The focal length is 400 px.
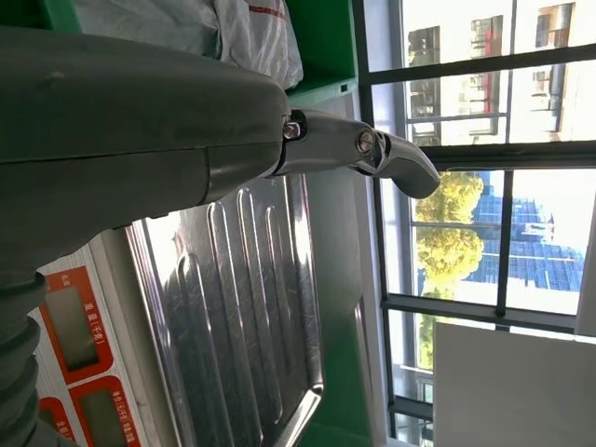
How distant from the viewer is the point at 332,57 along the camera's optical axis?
45.1cm

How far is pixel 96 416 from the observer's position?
0.231m

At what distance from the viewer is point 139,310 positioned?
23.5 cm

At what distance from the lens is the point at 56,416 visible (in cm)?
22.0

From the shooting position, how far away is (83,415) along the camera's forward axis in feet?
0.746

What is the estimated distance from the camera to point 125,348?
232 millimetres

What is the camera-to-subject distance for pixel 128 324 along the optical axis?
0.231 m

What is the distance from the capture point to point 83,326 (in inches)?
8.51

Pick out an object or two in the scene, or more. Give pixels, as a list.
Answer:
- tray (248,297)

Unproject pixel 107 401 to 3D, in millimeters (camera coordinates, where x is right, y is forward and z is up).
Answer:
(-114, 232, -106)
